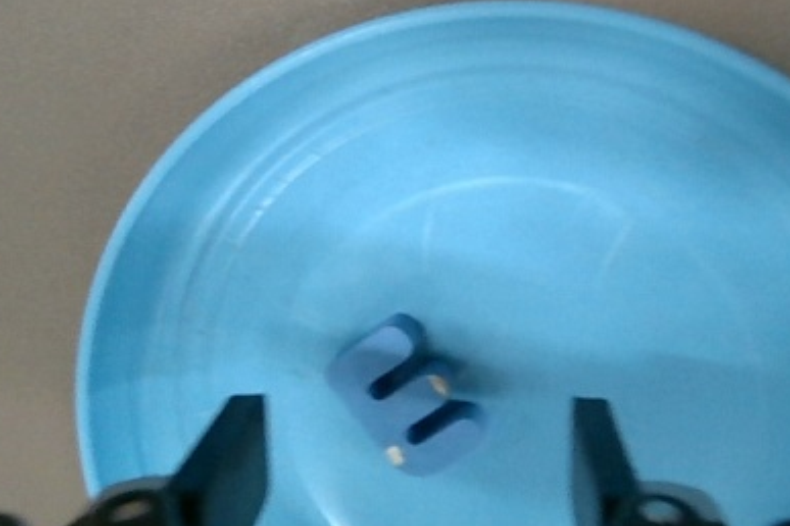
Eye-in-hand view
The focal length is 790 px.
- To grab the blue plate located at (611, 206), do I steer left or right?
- right
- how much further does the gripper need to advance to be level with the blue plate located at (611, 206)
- 0.6 inches
